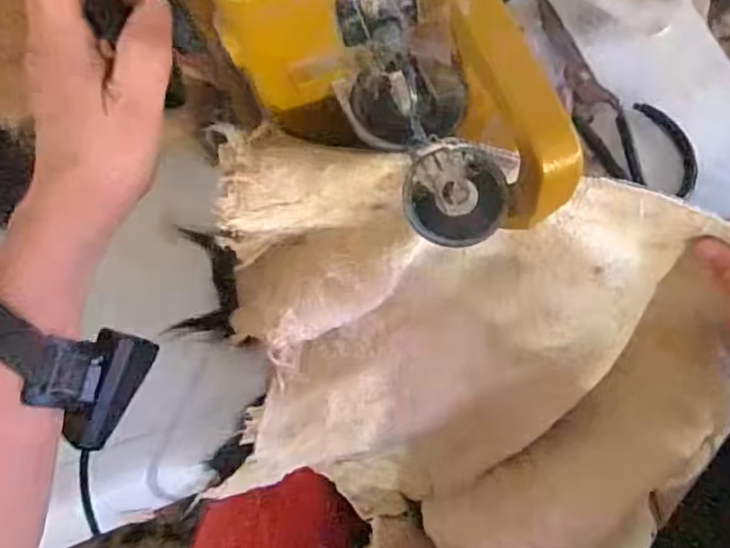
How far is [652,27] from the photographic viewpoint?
50.0cm

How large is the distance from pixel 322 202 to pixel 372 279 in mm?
58

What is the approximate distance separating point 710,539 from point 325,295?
17.04 inches

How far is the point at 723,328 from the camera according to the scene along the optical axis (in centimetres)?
34.7

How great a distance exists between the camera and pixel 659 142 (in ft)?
1.500

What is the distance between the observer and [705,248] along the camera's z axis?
1.097ft

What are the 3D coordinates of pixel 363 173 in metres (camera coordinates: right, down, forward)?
(0.001, -0.051, 0.311)

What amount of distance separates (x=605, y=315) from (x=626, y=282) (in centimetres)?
2.6

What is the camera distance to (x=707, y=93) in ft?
1.553

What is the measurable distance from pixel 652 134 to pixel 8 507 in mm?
489

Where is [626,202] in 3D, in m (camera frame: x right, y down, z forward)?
(0.150, -0.041, 0.322)

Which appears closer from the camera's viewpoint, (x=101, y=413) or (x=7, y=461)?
(x=7, y=461)

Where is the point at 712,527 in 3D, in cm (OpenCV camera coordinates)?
(31.9, 23.4, 50.0)

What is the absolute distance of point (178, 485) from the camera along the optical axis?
45.6cm

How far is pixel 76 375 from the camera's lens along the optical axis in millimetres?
351

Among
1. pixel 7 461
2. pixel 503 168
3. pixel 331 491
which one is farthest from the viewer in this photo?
pixel 331 491

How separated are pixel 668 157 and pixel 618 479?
0.258 m

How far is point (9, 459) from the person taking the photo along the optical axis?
1.100 feet

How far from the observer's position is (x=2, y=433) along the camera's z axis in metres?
0.331

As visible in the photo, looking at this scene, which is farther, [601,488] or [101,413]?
[601,488]

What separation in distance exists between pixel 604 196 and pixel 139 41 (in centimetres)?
25.0

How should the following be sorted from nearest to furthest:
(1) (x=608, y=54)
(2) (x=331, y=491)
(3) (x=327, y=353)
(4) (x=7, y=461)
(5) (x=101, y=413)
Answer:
(4) (x=7, y=461), (5) (x=101, y=413), (3) (x=327, y=353), (1) (x=608, y=54), (2) (x=331, y=491)
